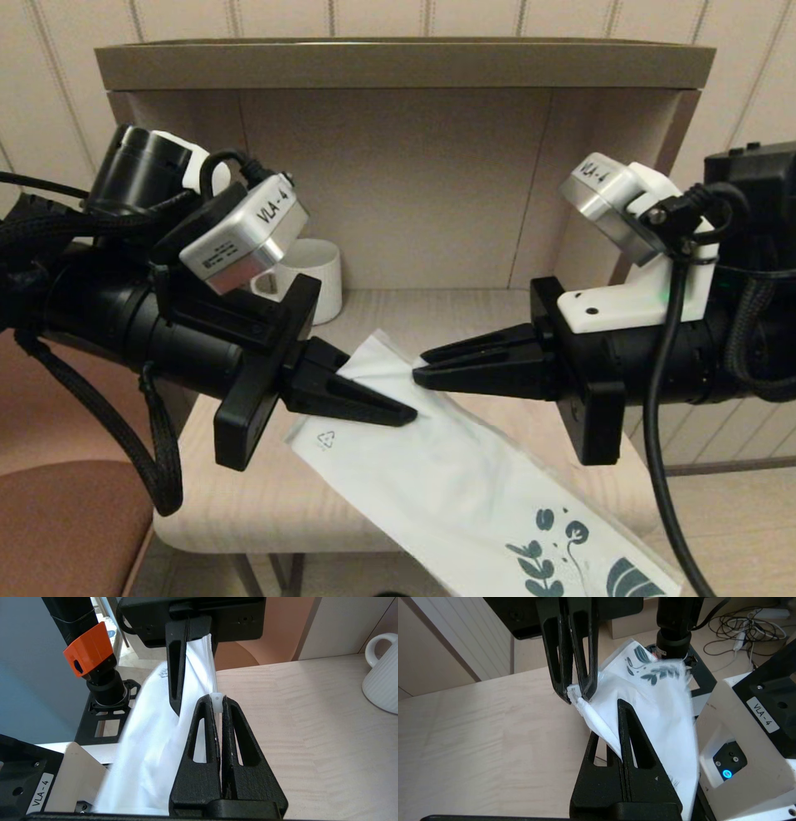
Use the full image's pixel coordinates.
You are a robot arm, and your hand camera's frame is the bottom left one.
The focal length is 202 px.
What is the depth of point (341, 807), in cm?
23.5
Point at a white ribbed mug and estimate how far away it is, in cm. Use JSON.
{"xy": [382, 687], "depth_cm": 31.2}
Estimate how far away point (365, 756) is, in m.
0.275
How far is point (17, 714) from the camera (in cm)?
86.7
